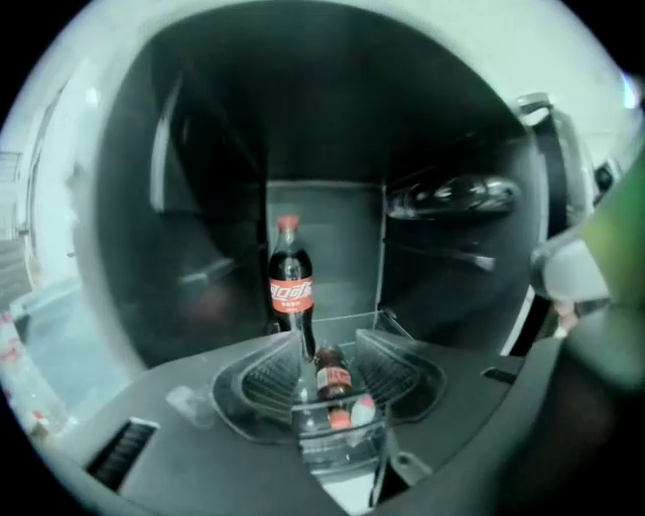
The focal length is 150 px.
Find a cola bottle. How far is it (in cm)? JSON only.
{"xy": [289, 264], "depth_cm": 19.5}
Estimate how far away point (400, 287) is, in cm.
32.6
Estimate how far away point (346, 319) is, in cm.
39.7
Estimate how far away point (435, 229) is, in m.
0.220
